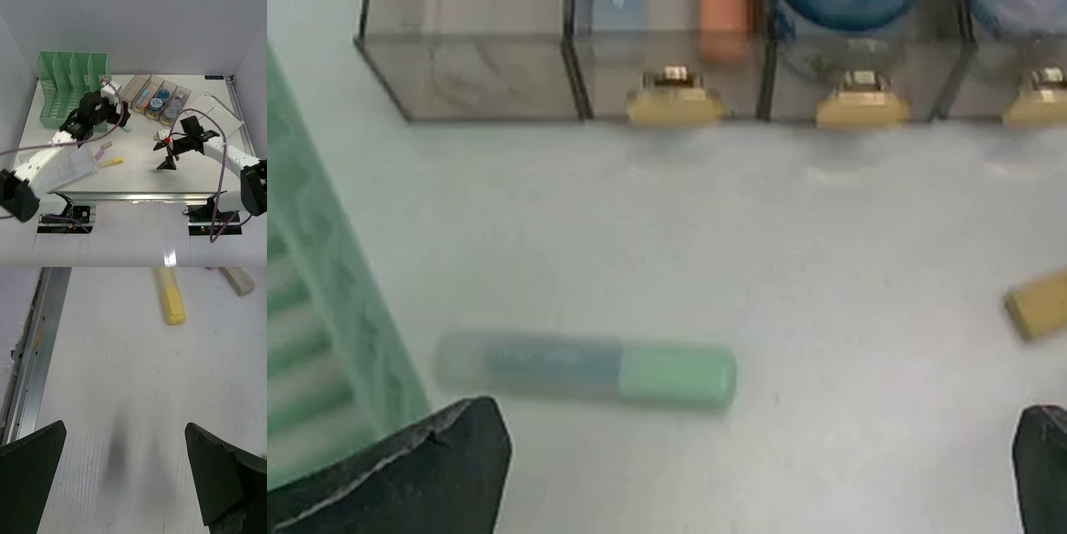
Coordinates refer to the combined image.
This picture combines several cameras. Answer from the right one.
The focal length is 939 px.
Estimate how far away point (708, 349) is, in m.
0.378
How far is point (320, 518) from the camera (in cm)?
9.5
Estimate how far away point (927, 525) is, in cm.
37.9
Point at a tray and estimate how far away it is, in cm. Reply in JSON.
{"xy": [487, 99], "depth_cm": 39.3}
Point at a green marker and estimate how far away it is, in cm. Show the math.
Location: (589, 370)
Endpoints: (436, 356), (738, 381)
Size in pixels = √((738 - 436)² + (381 - 356)²) = 303 px
Real size ≈ 12.4 cm
Distance = focal length × real size / size in pixels = 939 × 12.4 / 303 = 38.4 cm
